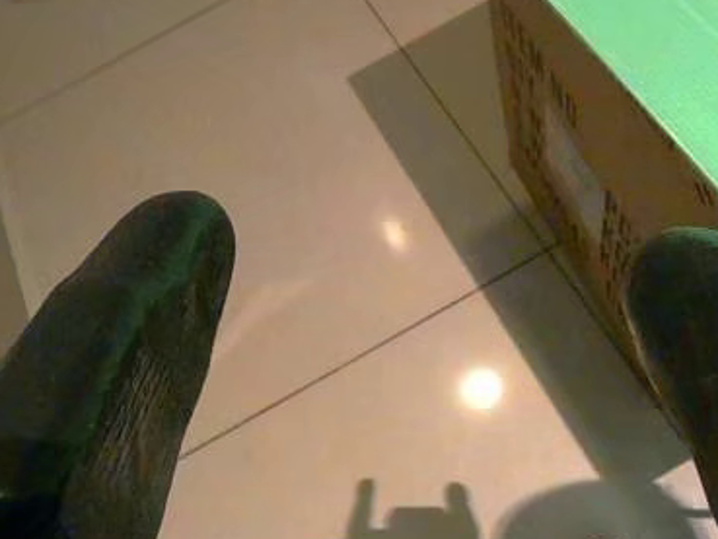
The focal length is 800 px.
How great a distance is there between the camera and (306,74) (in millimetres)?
925

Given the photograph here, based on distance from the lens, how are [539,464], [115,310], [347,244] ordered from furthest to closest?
[347,244] → [539,464] → [115,310]

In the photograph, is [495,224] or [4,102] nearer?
[495,224]

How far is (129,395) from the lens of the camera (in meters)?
0.068

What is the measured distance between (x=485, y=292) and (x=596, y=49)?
527mm

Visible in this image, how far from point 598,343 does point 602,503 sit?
14.6 centimetres

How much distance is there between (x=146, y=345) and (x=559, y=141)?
0.583 meters

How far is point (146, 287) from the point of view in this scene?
7.6cm

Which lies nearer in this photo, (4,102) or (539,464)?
(539,464)

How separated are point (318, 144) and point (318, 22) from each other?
6.74 inches

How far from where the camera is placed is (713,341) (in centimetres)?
8.1

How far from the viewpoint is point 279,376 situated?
0.815 meters

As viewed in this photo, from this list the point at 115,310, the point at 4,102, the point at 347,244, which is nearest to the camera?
the point at 115,310

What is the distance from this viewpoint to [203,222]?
3.65 inches

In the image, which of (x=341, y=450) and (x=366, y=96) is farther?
(x=366, y=96)

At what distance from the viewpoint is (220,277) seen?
0.098 m

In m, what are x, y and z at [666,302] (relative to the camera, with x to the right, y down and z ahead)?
(0.036, 0.004, 0.092)

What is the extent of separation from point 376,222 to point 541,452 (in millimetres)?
289

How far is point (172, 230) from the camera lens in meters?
0.088

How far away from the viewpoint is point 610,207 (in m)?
0.560

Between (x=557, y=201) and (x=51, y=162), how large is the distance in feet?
2.022

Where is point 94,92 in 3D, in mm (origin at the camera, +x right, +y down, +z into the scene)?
(-339, -226, 984)

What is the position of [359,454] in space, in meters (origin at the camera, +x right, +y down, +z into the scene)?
(0.000, 0.177, 0.772)
